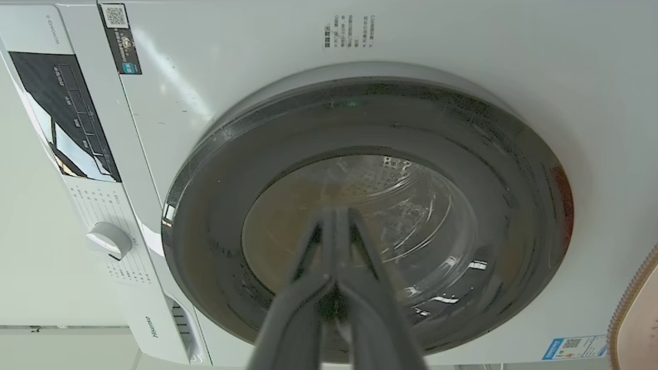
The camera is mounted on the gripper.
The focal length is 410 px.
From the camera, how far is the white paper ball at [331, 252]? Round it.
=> No white paper ball in view, so I can't say.
